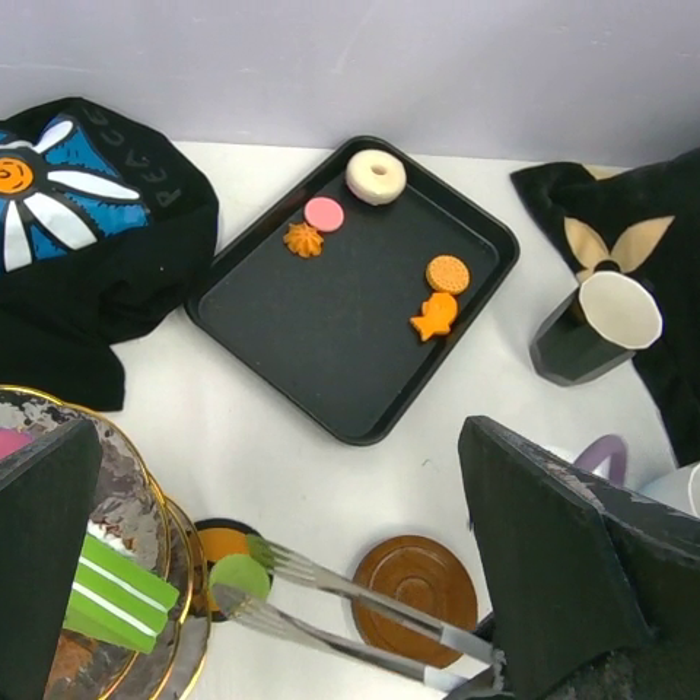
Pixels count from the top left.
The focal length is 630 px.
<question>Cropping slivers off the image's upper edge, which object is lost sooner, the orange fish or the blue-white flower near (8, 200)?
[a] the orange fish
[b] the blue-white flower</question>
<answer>b</answer>
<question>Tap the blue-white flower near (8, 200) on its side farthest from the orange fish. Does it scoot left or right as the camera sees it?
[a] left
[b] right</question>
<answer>b</answer>
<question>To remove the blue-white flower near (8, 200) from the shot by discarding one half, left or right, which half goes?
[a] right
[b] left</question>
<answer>b</answer>
